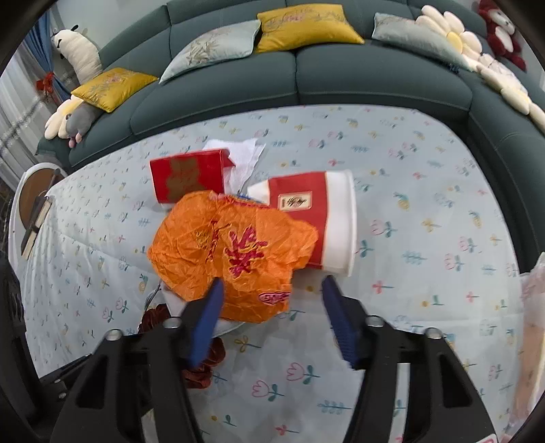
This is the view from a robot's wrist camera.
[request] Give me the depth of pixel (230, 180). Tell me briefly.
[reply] 22.4 cm, roughly.
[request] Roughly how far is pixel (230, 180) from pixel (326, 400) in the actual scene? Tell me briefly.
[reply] Approximately 22.6 cm.
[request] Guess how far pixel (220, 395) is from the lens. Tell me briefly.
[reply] Its depth is about 12.4 cm.
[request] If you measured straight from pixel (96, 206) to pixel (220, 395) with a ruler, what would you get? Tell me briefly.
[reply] Roughly 35.7 cm in a straight line.
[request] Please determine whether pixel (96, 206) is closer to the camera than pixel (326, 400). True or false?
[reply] False
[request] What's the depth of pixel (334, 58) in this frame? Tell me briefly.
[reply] Looks like 50.6 cm.
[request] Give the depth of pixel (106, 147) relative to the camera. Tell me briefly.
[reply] That's 72.1 cm.
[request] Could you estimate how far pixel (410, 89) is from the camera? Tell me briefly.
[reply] The camera is 47.1 cm from pixel (410, 89).
